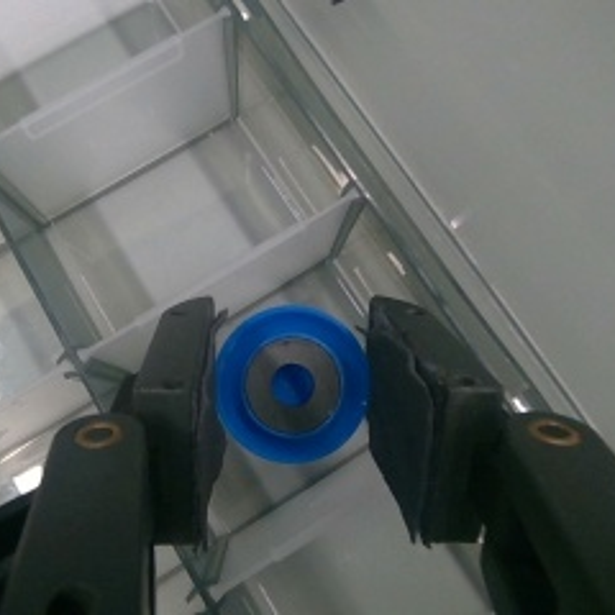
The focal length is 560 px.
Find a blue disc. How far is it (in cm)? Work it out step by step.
Pixel: (285, 326)
Opposite edges: (292, 306), (292, 462)
Span in the image = 462 - 306 = 156 px
Physical span ≈ 2.6 cm
Depth = focal length × physical span / span in the image = 560 × 2.6 / 156 = 9.3 cm
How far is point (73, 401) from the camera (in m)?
0.129
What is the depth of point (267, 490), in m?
0.138
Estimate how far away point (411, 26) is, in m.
0.159
